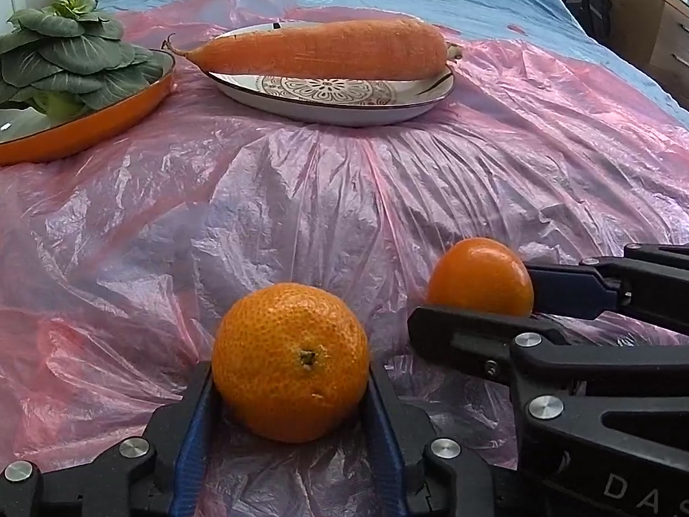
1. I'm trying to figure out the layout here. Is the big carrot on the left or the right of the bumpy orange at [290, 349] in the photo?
Right
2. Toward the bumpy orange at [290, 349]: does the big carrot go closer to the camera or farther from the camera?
Closer
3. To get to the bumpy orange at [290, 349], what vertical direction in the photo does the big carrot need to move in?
Down
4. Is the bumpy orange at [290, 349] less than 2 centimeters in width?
No
